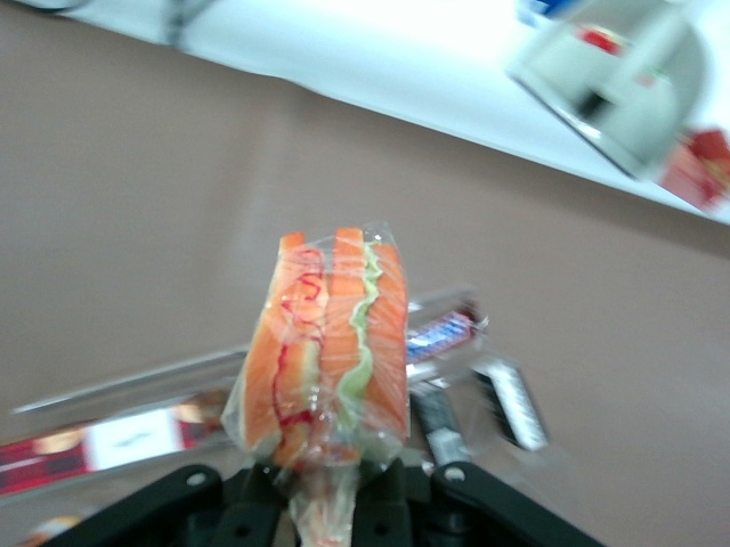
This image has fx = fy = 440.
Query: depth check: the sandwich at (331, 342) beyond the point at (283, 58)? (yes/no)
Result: No
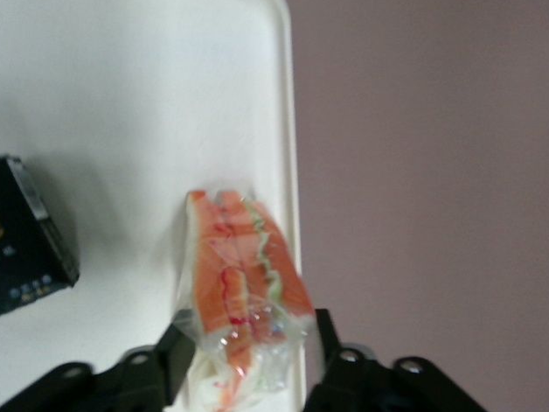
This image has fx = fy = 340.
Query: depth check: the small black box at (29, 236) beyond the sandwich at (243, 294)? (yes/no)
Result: Yes
